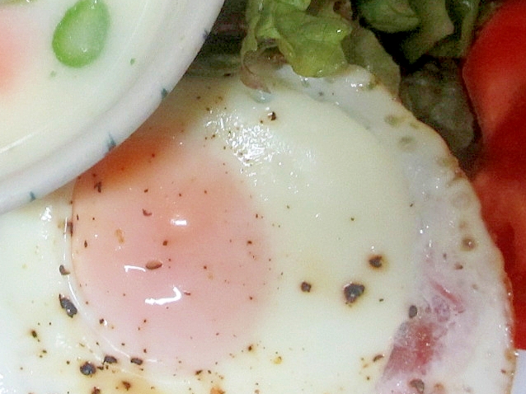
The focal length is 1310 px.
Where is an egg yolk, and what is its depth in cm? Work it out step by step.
Position in the image: (169, 251)
Edges: (135, 135), (204, 368)
Size in pixels = √((204 − 135)² + (368 − 135)²) = 243 px
Physical size ≈ 4.3 cm
Distance from the camera = focal length × physical size ÷ size in pixels = 1310 × 4.3 ÷ 243 = 23.2 cm
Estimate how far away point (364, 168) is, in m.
0.228
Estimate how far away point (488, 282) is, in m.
0.231
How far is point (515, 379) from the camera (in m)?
0.229
